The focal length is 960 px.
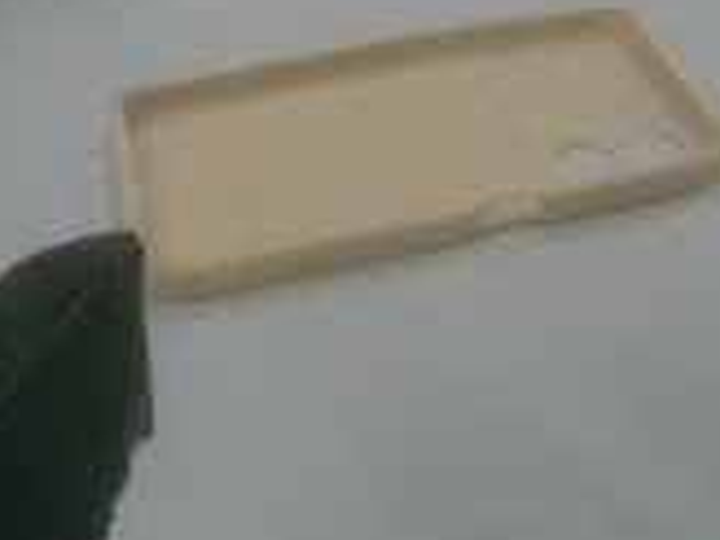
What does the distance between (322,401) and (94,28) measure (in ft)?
0.570

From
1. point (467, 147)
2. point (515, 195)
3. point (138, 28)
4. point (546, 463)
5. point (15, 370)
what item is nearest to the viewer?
point (15, 370)

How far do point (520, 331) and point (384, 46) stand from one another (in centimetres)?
11.3

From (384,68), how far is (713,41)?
0.359 feet

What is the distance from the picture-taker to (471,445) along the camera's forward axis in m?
0.211

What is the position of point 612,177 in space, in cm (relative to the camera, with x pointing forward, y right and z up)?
(25.3, 6.8, 2.5)

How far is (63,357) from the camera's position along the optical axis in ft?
0.258

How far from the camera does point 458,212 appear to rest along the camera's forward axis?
24.7cm

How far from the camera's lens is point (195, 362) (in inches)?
9.05

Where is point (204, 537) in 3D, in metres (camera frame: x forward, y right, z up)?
(0.201, -0.031, -0.055)

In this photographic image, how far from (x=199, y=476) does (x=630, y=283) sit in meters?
0.114

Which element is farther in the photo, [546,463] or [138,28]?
[138,28]

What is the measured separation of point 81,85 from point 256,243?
9.5 cm

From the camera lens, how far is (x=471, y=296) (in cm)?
23.8

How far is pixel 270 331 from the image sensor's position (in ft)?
0.772

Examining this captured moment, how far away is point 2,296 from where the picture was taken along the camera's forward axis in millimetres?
84

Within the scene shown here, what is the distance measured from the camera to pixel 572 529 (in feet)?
0.642

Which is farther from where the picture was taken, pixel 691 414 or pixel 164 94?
pixel 164 94

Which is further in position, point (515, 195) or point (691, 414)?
point (515, 195)

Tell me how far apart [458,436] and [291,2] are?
0.183m

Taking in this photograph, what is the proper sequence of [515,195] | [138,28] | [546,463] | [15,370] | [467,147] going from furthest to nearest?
1. [138,28]
2. [467,147]
3. [515,195]
4. [546,463]
5. [15,370]

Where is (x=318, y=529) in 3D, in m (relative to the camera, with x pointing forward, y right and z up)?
(0.200, -0.008, -0.053)

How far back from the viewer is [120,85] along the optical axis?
304 millimetres
